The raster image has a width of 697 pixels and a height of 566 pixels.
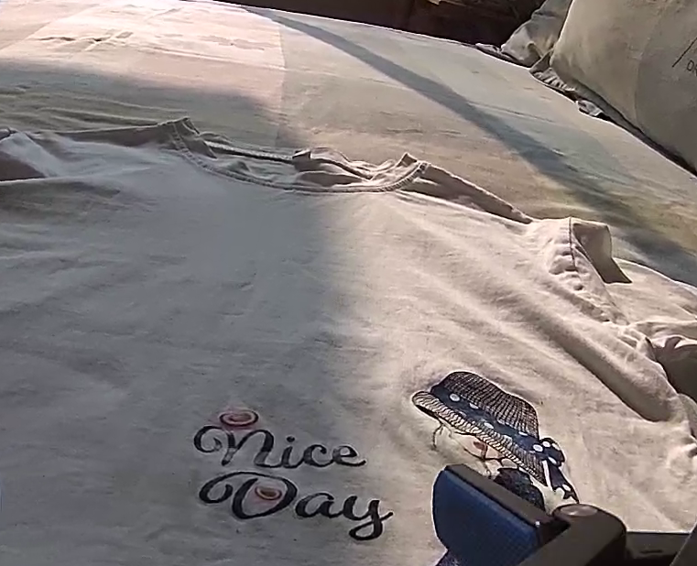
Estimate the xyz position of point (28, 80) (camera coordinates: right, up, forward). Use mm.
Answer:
(-309, 206, 603)

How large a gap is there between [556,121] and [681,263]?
0.43m

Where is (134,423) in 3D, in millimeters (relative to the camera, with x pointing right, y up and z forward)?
(-80, -54, 247)

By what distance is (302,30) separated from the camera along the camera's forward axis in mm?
1222

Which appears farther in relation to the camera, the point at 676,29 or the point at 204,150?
the point at 676,29

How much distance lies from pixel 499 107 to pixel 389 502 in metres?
0.75

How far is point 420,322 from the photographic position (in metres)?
0.35

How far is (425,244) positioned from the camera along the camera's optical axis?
0.44 m

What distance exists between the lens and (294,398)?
0.28 metres

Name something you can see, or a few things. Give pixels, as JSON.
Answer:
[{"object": "bed", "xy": [425, 65]}]

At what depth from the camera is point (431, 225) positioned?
464 millimetres

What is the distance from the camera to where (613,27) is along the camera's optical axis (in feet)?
3.20

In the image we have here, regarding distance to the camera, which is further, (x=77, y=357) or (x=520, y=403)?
(x=520, y=403)

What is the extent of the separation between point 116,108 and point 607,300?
435 mm

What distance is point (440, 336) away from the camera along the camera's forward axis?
13.55 inches

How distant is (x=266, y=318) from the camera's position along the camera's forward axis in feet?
1.08

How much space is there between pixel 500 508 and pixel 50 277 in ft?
0.91

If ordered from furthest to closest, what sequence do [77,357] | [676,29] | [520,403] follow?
[676,29] → [520,403] → [77,357]
